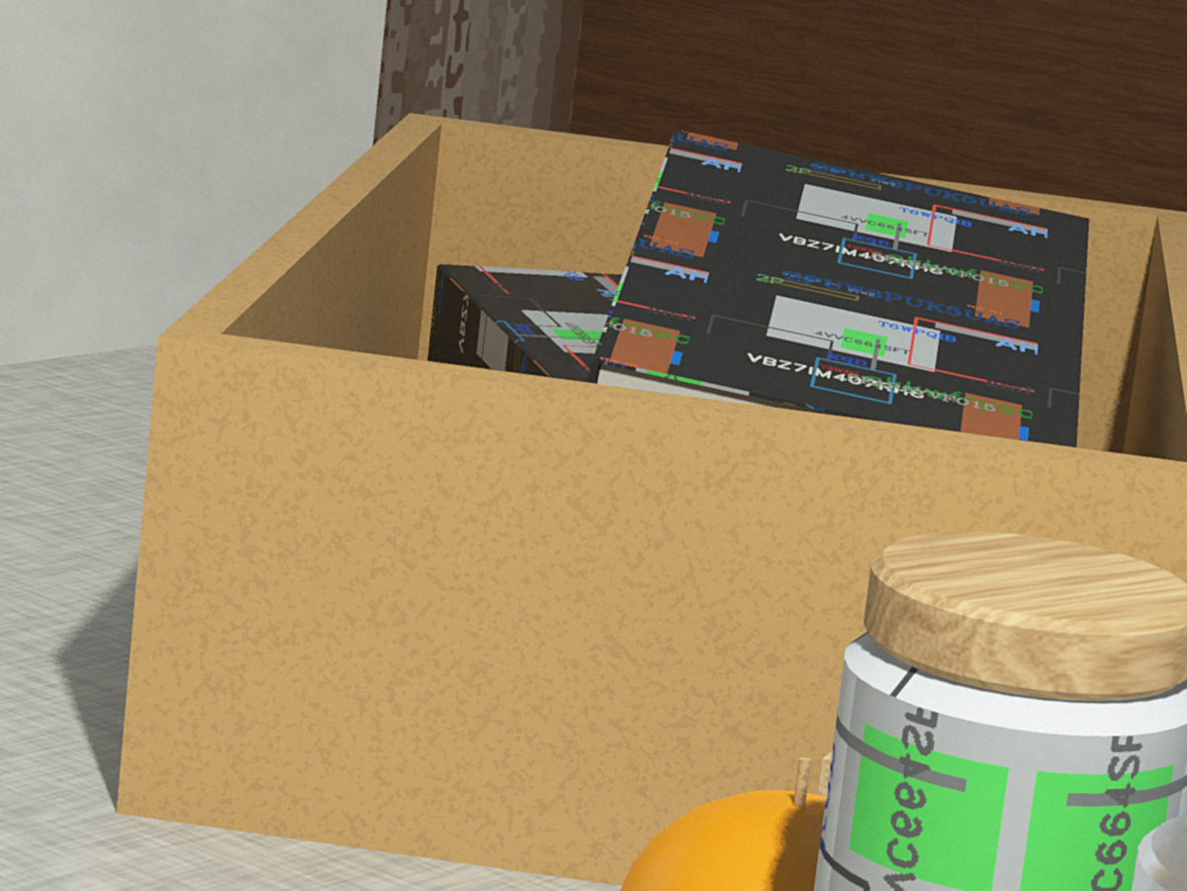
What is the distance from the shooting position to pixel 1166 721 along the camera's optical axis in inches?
28.37

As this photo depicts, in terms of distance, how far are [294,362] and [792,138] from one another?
372.7 cm

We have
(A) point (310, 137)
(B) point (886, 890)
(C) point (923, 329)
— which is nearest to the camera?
(B) point (886, 890)

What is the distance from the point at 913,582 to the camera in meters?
0.72

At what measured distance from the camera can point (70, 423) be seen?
1.35 meters

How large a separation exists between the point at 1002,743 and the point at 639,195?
60.6 centimetres

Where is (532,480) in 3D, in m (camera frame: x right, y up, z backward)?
(-0.014, -0.008, -0.943)

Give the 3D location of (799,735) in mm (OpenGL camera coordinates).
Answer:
(49, -69, -949)

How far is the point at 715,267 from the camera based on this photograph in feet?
3.60

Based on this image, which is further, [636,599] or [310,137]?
[310,137]

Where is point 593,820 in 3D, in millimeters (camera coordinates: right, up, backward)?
(0, -91, -960)

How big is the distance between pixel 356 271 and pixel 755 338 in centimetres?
15.3

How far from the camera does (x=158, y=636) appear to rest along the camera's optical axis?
96.2cm

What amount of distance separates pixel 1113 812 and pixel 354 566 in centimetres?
28.3

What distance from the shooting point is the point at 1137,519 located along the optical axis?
36.55 inches

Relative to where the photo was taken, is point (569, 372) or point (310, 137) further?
point (310, 137)

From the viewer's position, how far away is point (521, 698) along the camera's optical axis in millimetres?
955

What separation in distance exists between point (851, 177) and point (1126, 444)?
16.0cm

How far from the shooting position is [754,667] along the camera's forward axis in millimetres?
947

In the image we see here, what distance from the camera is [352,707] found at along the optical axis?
961mm

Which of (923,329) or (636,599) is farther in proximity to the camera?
(923,329)

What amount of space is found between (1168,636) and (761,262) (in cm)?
40.4

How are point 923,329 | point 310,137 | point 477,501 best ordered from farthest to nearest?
point 310,137 → point 923,329 → point 477,501
